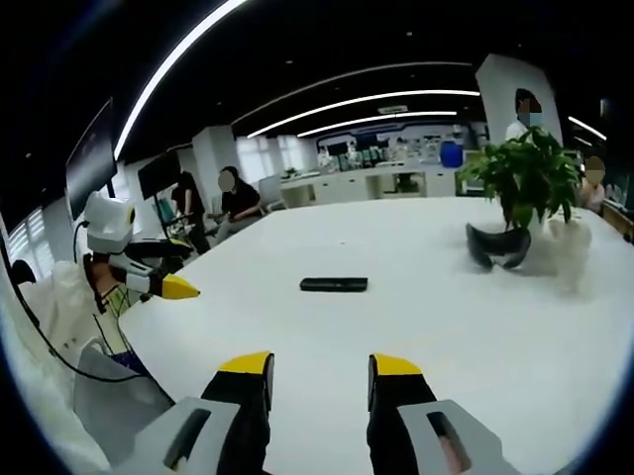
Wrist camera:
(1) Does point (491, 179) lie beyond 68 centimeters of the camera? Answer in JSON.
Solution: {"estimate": false}
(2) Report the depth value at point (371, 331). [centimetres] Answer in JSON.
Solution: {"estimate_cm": 31.4}
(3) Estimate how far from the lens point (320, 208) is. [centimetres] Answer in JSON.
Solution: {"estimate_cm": 117.6}
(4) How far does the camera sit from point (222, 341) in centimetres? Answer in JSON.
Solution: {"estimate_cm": 35.3}
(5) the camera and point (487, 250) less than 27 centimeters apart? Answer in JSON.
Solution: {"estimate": false}
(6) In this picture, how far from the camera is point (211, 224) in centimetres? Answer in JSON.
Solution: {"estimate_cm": 286.4}
